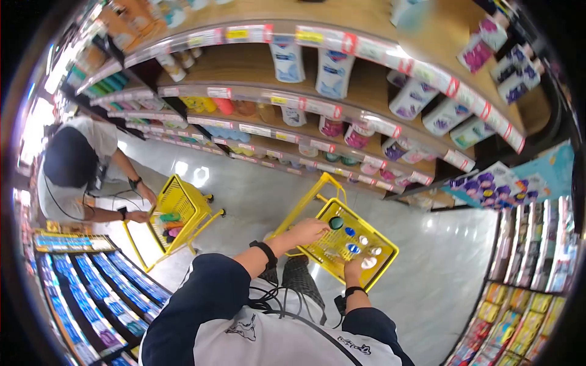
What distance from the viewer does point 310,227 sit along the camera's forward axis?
0.523 metres

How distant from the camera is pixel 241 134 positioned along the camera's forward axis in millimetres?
897

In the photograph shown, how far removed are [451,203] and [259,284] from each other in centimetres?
117.6

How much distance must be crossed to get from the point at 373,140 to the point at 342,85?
1.147ft

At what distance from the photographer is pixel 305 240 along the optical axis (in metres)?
0.495

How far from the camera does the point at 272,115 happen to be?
65.3 cm

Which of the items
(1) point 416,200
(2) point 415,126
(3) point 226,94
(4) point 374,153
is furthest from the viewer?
(1) point 416,200

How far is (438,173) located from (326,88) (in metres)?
0.632

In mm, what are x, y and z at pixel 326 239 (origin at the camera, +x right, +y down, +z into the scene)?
(147, 272, 1039)

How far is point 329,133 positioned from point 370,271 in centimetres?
69.9

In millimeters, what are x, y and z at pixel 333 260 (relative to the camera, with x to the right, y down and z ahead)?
(180, 378, 974)

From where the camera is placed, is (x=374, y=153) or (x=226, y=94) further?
(x=374, y=153)

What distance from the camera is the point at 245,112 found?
2.184 feet

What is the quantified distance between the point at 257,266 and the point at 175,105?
0.771 m

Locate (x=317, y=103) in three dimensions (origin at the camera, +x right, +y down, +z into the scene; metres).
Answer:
(0.043, -0.222, 0.438)

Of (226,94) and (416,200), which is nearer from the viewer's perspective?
(226,94)

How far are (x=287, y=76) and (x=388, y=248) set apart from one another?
0.869 meters

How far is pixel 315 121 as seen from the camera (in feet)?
2.230

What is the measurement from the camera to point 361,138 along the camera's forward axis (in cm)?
59.0

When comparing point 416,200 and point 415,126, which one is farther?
point 416,200

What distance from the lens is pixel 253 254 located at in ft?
1.290

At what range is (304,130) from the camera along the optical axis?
0.680 m

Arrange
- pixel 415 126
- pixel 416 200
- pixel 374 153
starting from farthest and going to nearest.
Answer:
1. pixel 416 200
2. pixel 374 153
3. pixel 415 126
